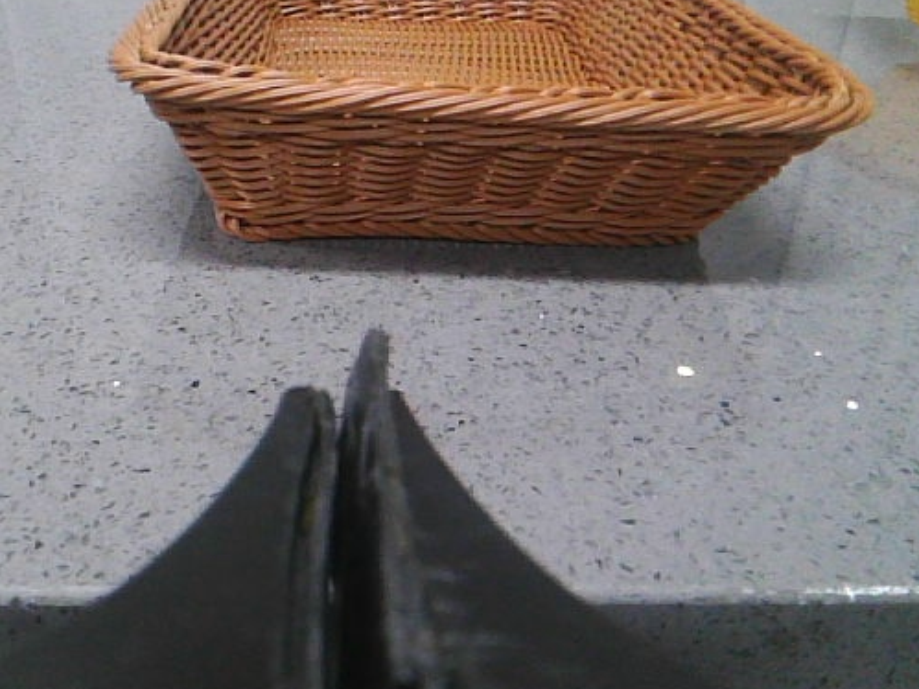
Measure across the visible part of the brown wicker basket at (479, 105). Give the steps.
Physical span ≈ 23.6 cm
Edge pixels: (116, 74), (864, 85)
Span in pixels = √((864 - 116)² + (85 - 74)²) = 748 px
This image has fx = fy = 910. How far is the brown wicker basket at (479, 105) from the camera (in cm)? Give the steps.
Distance from the camera = focal length × physical span / span in pixels = 910 × 23.6 / 748 = 28.7 cm
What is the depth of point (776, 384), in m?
0.260
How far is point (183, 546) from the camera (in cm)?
7.1
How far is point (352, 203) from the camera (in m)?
0.308
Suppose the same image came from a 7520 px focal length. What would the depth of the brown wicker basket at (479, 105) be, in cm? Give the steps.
Distance from the camera = focal length × physical span / span in pixels = 7520 × 23.6 / 748 = 237.3 cm
